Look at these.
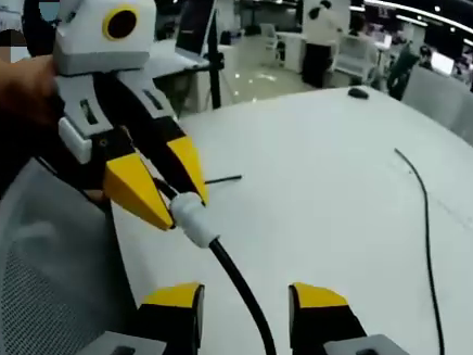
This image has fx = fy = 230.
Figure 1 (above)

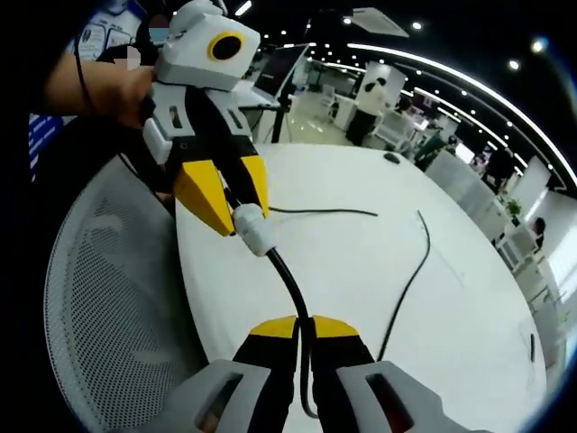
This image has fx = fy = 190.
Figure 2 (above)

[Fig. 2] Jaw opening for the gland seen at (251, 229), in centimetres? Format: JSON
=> {"estimate_cm": 1.8}
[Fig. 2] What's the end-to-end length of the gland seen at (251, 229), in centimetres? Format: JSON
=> {"estimate_cm": 3.1}
